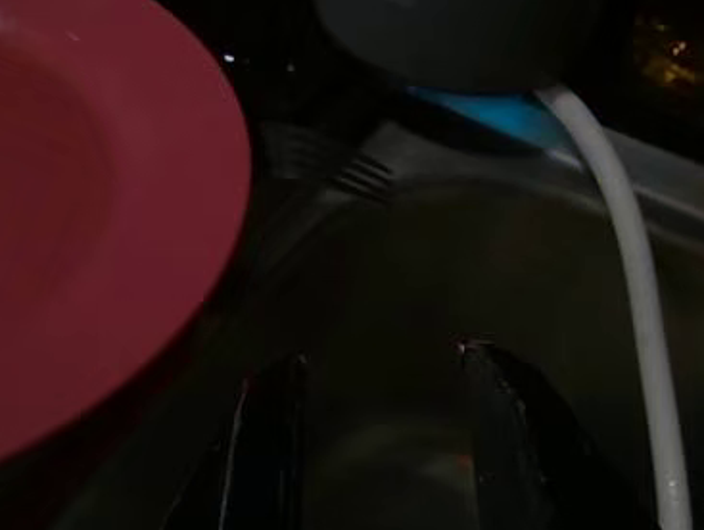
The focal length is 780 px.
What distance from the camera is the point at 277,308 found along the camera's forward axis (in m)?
0.219

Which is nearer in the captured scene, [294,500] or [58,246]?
[294,500]

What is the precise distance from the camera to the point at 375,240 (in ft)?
0.794

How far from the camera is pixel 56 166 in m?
0.225

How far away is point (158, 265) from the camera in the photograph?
0.633 ft

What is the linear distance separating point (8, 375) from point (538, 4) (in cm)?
19.8

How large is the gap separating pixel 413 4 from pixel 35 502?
7.52 inches

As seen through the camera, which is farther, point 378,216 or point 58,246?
point 378,216

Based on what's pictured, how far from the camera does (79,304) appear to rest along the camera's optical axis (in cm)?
18.9

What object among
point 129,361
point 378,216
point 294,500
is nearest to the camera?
point 294,500

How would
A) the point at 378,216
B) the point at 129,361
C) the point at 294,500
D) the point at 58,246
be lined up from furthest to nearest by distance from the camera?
1. the point at 378,216
2. the point at 58,246
3. the point at 129,361
4. the point at 294,500

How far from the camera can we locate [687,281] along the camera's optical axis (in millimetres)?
254

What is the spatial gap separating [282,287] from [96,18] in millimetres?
112

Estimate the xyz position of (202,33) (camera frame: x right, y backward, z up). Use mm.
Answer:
(-54, -276, 83)

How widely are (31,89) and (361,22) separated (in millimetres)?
114

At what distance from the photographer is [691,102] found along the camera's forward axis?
29.2cm

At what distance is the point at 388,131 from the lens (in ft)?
0.865

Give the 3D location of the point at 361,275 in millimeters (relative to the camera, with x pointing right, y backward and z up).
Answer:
(3, -236, -3)

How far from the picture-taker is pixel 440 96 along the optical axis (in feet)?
0.912

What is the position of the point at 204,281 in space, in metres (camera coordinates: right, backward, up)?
(-0.035, -0.185, -0.004)

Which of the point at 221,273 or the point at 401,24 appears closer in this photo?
the point at 221,273

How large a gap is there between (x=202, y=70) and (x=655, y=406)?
163 mm

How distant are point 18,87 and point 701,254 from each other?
22.7 centimetres
